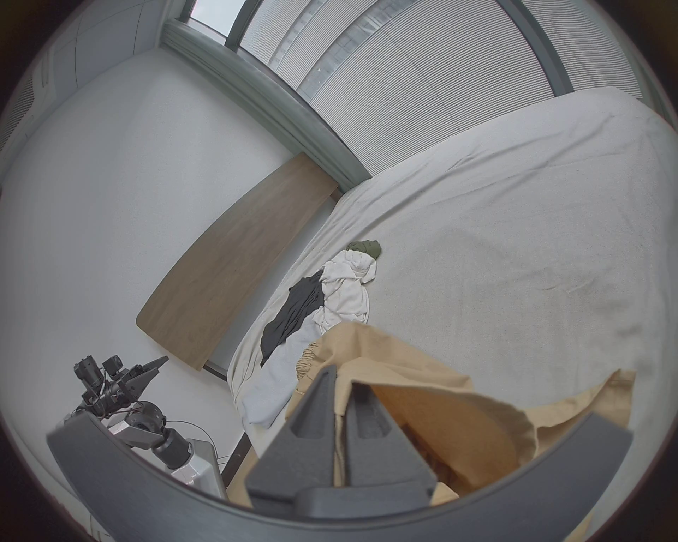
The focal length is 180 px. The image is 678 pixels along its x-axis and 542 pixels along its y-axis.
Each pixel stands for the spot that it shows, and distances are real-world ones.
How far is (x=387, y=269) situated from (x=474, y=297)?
0.730 feet

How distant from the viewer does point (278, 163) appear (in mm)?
1191

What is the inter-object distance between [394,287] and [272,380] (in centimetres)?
37.6

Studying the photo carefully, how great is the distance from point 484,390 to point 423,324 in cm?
13.8

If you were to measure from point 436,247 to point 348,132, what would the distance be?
3.882ft

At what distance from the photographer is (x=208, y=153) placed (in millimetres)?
875

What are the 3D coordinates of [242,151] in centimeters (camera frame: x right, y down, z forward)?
(-65.3, -81.6, 102.2)

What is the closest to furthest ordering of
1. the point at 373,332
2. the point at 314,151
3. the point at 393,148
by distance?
1. the point at 373,332
2. the point at 393,148
3. the point at 314,151

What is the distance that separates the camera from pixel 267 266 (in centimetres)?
96.8

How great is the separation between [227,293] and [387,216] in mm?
814

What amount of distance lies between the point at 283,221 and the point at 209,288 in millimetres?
564

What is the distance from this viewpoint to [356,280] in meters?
0.44

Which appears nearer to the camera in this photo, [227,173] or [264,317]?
[264,317]

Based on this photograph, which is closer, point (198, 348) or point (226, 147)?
point (198, 348)

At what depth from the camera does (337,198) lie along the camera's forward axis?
1412mm

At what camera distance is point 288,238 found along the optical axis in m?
1.06

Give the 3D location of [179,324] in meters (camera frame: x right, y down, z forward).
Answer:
(-0.745, 0.249, 0.669)

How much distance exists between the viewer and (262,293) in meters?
0.99

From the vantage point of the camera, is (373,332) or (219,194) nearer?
(373,332)

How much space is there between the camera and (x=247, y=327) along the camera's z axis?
0.91 meters

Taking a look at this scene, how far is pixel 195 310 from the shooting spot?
724 millimetres

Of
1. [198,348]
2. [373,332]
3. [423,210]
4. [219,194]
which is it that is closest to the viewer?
[373,332]

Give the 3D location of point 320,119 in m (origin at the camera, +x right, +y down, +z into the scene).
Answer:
(-0.129, -1.076, 1.067)
